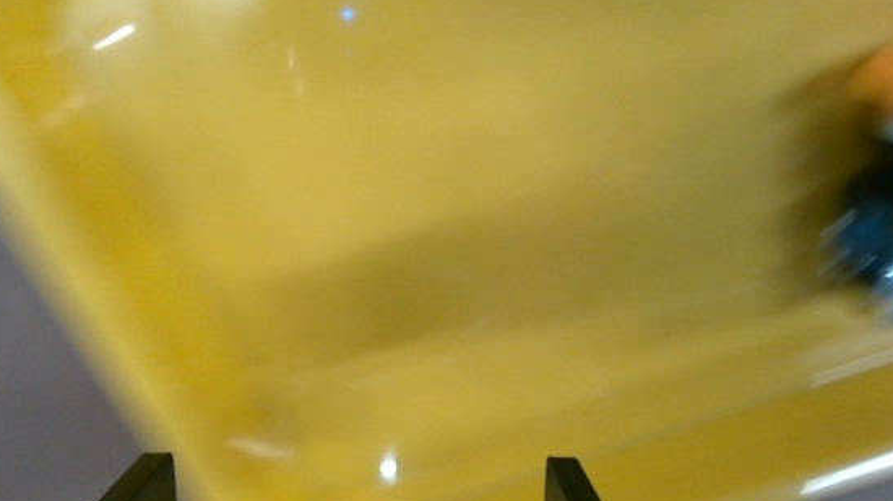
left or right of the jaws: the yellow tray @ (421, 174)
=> right
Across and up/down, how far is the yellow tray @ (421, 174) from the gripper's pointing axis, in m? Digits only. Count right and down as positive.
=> [0.02, -0.08]
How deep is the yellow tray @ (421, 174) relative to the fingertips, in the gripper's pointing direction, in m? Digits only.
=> 0.04
